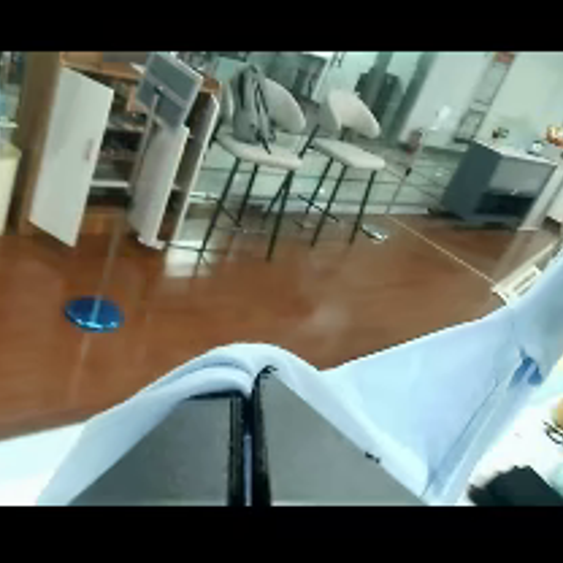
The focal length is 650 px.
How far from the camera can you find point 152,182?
314.2cm

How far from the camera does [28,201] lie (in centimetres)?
293.5

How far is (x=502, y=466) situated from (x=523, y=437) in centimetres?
17.4

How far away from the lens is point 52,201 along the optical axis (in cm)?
290.1

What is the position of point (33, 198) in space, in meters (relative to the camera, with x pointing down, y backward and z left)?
(-0.378, -2.929, 1.129)

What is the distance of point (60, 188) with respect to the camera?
286.6 cm

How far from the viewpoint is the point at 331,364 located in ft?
9.49

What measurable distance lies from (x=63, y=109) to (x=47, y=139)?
0.17 metres

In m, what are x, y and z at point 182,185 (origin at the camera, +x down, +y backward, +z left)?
(-0.505, -3.402, 0.518)

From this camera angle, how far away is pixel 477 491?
1270 millimetres

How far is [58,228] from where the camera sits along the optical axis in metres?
2.94

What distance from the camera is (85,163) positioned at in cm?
279.0

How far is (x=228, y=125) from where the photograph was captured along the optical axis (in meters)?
3.52

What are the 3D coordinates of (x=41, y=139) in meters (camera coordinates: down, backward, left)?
(-0.624, -2.815, 1.048)
